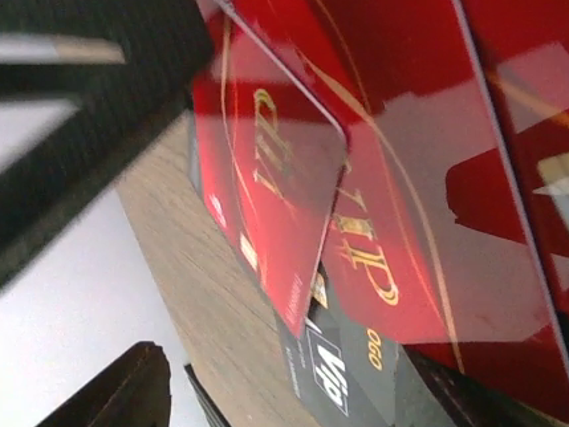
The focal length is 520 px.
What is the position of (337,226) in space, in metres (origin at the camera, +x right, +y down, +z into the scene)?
(0.010, 0.002, 0.101)

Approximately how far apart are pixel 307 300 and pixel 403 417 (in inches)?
1.53

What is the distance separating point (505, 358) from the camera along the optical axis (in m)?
0.075

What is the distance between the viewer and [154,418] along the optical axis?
0.302 feet

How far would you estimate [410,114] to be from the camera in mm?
68

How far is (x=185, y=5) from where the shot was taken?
0.086m

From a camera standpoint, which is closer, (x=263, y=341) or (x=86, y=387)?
(x=86, y=387)

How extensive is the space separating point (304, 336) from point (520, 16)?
0.114m

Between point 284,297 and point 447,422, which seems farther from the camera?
point 284,297

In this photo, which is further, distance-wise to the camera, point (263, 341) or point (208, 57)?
point (263, 341)

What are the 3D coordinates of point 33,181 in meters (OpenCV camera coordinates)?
(-0.036, -0.005, 0.073)

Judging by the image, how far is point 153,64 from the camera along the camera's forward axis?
8.3 cm

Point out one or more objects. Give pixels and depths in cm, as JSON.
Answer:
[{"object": "dark card", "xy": [325, 379], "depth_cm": 15.1}]

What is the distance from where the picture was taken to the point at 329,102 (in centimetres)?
8.3

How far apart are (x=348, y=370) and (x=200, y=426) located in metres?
0.467

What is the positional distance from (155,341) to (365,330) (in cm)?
40.3

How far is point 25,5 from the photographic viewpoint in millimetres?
74

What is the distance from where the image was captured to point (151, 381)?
8.9 centimetres
